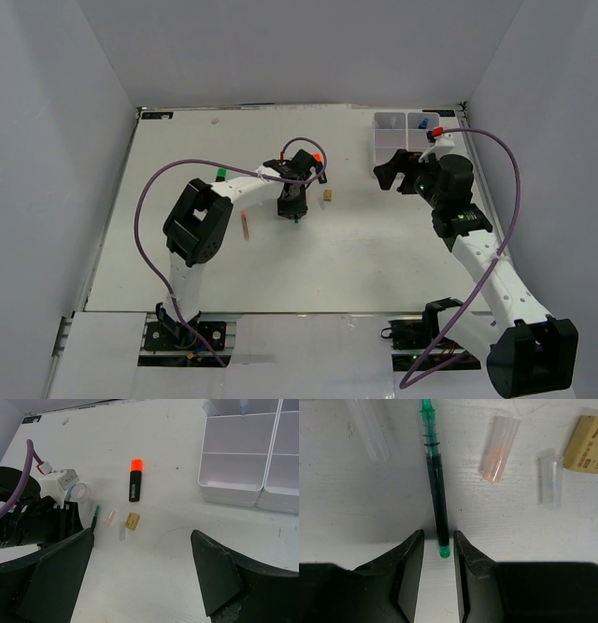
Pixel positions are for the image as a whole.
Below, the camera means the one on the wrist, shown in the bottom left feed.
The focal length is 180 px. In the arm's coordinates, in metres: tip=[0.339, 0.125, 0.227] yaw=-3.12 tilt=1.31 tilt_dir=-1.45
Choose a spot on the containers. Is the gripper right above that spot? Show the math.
Containers: at (233, 459)
Spot straight below the gripper: (188, 566)
Error right in the picture ~ 0.098 m
Error up in the picture ~ 0.148 m
Picture right, in the arm's axes = (cos(yaw), sin(yaw)) = (cos(-3.12), sin(-3.12)) = (-1.000, -0.022)
Picture up, in the arm's axes = (-sin(yaw), cos(yaw)) = (0.022, -1.000)
Move = error right * picture right + error up * picture up = 0.098 * (-1.000, -0.022) + 0.148 * (0.022, -1.000) = (-0.095, -0.150) m
Target = tip + move = (0.339, 0.125) + (-0.095, -0.150) = (0.244, -0.025) m
Distance to move = sqrt((-0.095)**2 + (-0.150)**2) = 0.178 m
Lined up (within 0.02 m)? 0.178 >= 0.02, so no
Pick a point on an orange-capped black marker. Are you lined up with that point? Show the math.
Orange-capped black marker: at (135, 485)
Spot straight below the gripper: (188, 566)
Error right in the picture ~ -0.102 m
Error up in the picture ~ 0.179 m
Picture right, in the arm's axes = (cos(yaw), sin(yaw)) = (cos(-3.12), sin(-3.12)) = (-1.000, -0.022)
Picture up, in the arm's axes = (-sin(yaw), cos(yaw)) = (0.022, -1.000)
Move = error right * picture right + error up * picture up = -0.102 * (-1.000, -0.022) + 0.179 * (0.022, -1.000) = (0.106, -0.177) m
Target = tip + move = (0.339, 0.125) + (0.106, -0.177) = (0.445, -0.052) m
Distance to move = sqrt(0.106**2 + (-0.177)**2) = 0.206 m
Lined up (within 0.02 m)? 0.206 >= 0.02, so no
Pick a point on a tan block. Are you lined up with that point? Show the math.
Tan block: at (133, 521)
Spot straight below the gripper: (188, 566)
Error right in the picture ~ -0.106 m
Error up in the picture ~ 0.095 m
Picture right, in the arm's axes = (cos(yaw), sin(yaw)) = (cos(-3.12), sin(-3.12)) = (-1.000, -0.022)
Picture up, in the arm's axes = (-sin(yaw), cos(yaw)) = (0.022, -1.000)
Move = error right * picture right + error up * picture up = -0.106 * (-1.000, -0.022) + 0.095 * (0.022, -1.000) = (0.108, -0.093) m
Target = tip + move = (0.339, 0.125) + (0.108, -0.093) = (0.447, 0.032) m
Distance to move = sqrt(0.108**2 + (-0.093)**2) = 0.143 m
Lined up (within 0.02 m)? 0.143 >= 0.02, so no
